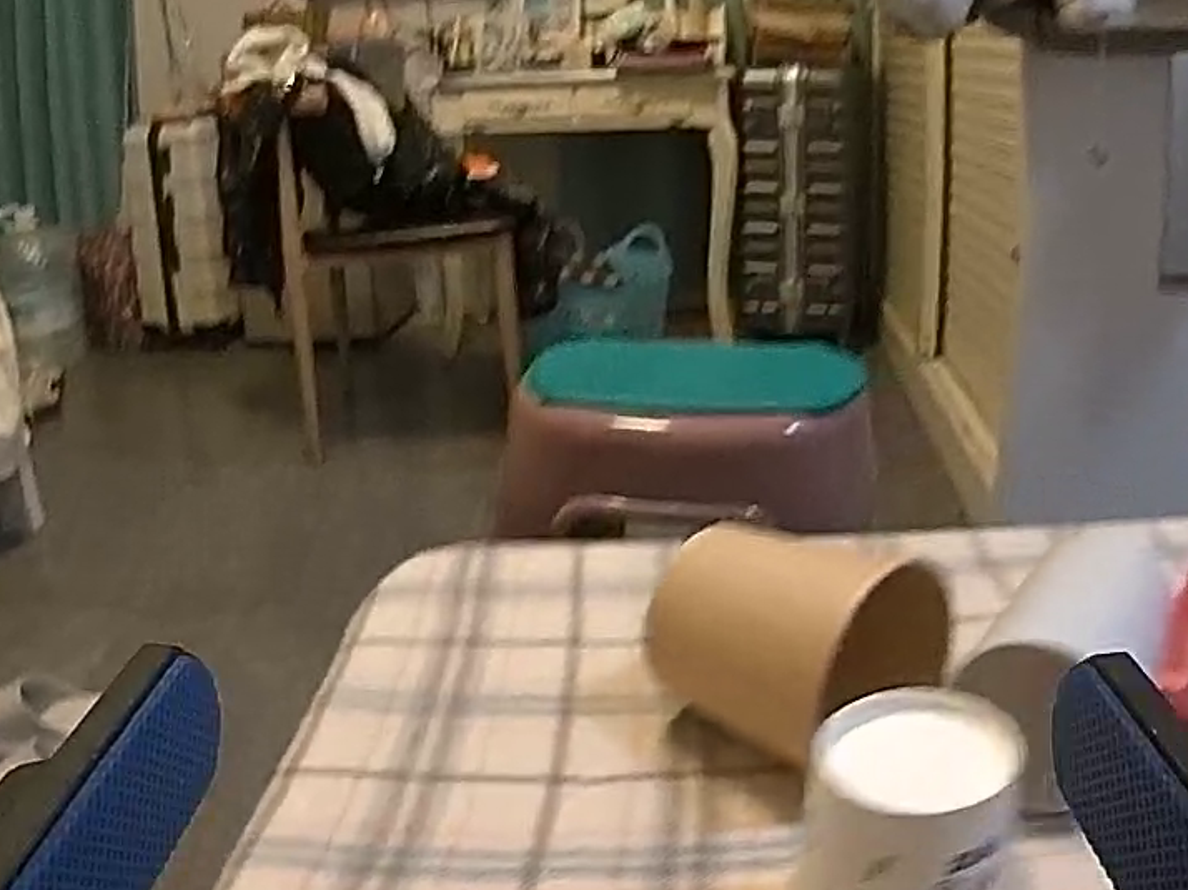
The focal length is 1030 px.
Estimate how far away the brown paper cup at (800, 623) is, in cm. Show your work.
True size ≈ 7.5 cm
Endpoints: (768, 752), (821, 542)
Apparent size = √((821 − 768)² + (752 − 542)²) = 217 px
Depth = focal length × true size / apparent size = 1030 × 7.5 / 217 = 35.6 cm
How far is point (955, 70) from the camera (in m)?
1.890
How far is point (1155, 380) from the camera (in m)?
1.295
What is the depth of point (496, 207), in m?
1.884
